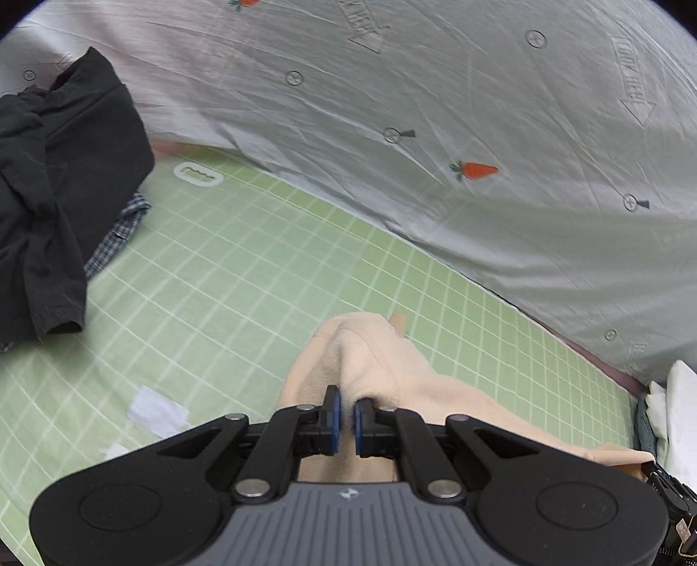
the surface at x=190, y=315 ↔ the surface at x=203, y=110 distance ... 0.391 m.
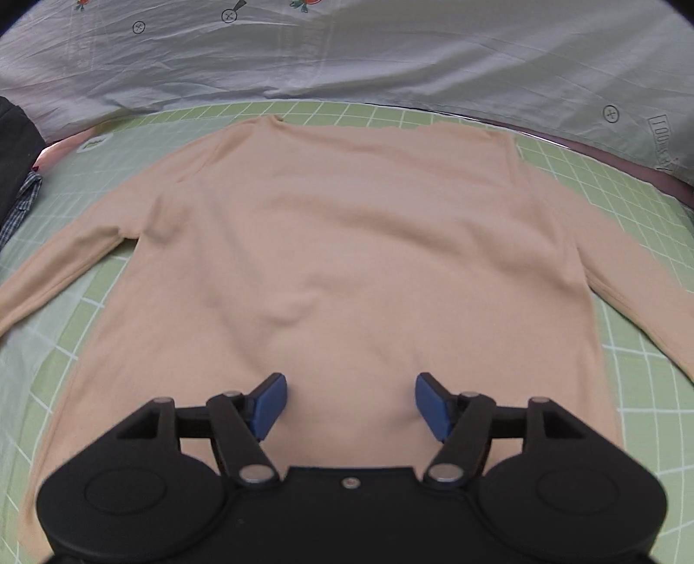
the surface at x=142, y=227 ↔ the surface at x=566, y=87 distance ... 0.527 m.
